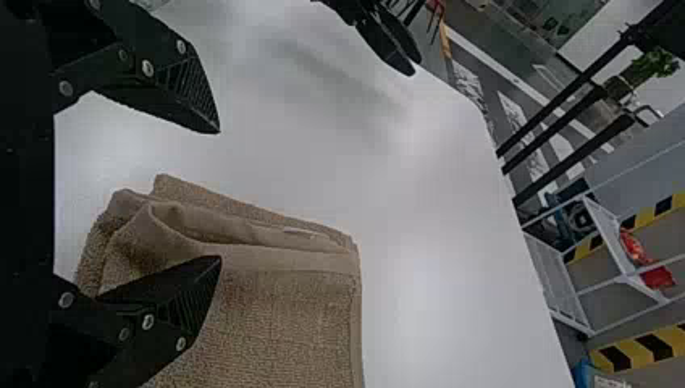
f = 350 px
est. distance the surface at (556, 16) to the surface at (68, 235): 7.607 m
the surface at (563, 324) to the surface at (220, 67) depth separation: 1.503 m
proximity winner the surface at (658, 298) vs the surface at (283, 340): The surface at (283, 340)
